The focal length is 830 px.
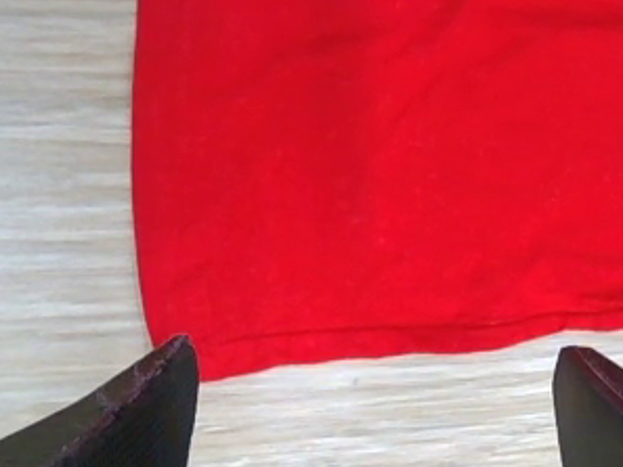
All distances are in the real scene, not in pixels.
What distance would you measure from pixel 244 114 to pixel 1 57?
3.08 inches

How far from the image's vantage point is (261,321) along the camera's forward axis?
1.009 feet

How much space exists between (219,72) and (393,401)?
0.142 metres

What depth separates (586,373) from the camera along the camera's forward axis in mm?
124

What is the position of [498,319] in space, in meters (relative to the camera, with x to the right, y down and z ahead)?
(0.073, 0.034, 0.317)

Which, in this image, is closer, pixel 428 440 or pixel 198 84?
pixel 198 84

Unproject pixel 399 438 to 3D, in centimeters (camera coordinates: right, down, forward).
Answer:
(3.6, 8.3, 32.8)

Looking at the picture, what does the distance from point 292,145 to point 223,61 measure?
0.120ft

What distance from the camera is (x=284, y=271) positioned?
0.303 meters

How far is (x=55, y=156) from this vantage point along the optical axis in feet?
0.935

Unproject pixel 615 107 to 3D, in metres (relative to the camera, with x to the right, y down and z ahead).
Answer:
(0.114, -0.047, 0.299)

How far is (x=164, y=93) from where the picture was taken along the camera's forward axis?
28.2cm

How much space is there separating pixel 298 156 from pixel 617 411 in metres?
0.198

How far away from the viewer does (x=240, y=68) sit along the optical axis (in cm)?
28.2

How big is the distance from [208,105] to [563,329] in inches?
6.38

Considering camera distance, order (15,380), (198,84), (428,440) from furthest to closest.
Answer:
(428,440), (15,380), (198,84)

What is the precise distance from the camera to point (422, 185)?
30.0cm

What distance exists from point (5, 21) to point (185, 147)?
0.067m

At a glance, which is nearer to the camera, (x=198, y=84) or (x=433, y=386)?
(x=198, y=84)

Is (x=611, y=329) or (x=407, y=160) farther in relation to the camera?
(x=611, y=329)

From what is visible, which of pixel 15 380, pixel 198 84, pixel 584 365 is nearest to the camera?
pixel 584 365

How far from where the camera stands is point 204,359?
0.310 meters

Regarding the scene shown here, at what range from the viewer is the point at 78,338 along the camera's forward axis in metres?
0.303
